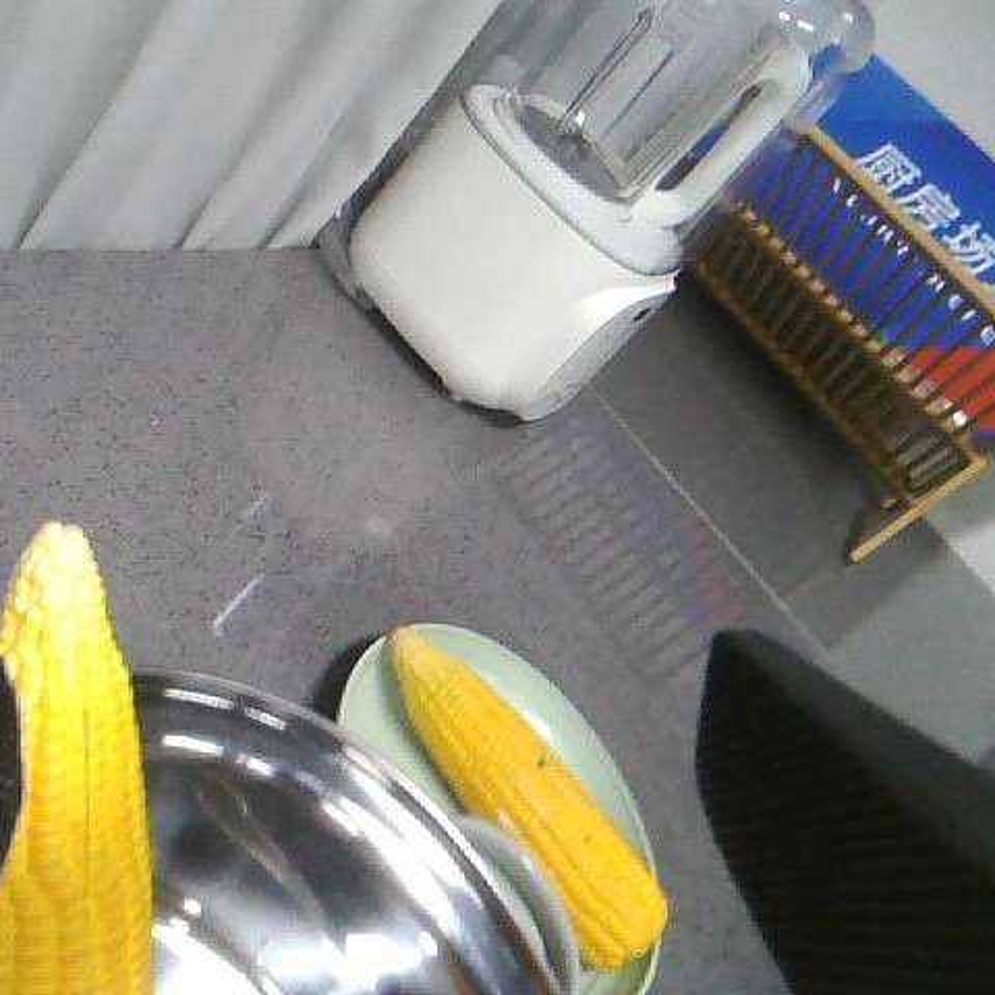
Prompt: My fingers vs the green plate located at [370, 703]: how far apart, left to right, in centimetres?
Response: 1.1 right

Prompt: My fingers vs the corn cob located at [502, 772]: how far apart, left to right, in centimetres?
Response: 7.2 right

Prompt: Would the gripper still be short of the corn cob located at [502, 772] after advancing 50 cm in the direction it points?
Response: No.

Prompt: Looking through the gripper camera, what's the vertical distance between the gripper's aim line and the corn cob located at [502, 772], in centimetres?
Response: 24.3 down

Prompt: Looking down the gripper's axis, how far ahead of the tips is the green plate located at [370, 703], in centimetres? Just the number.
Response: 31.5

